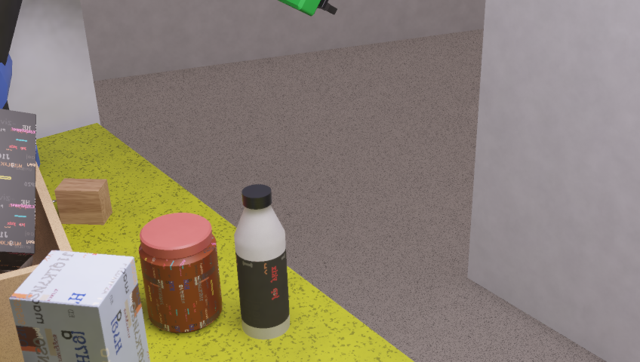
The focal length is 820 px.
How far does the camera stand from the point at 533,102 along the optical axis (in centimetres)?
198.1

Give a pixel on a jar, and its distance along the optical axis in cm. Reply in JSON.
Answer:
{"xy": [180, 272], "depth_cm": 85.3}

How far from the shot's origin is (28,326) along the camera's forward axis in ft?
1.946

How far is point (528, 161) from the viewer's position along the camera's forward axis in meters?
2.053

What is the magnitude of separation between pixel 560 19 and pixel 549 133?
10.93 inches

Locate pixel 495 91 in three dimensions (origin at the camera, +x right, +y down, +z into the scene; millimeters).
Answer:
(444, -226, 2073)

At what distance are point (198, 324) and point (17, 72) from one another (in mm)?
659

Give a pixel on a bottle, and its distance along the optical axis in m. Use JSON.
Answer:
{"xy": [262, 266], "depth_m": 0.839}

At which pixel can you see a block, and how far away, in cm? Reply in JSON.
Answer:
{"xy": [83, 201], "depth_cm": 109.7}

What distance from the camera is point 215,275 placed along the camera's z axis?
0.889m

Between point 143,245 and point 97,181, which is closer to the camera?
point 143,245

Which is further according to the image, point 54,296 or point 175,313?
point 175,313

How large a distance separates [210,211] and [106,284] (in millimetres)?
541

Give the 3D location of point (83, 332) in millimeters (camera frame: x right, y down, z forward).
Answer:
(-169, 108, 586)

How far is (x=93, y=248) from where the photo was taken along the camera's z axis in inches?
41.63

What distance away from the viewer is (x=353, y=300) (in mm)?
2306

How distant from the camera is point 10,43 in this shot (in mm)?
1174

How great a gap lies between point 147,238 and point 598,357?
153.8cm

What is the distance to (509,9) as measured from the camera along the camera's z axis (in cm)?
195.8

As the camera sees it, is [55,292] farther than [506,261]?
No
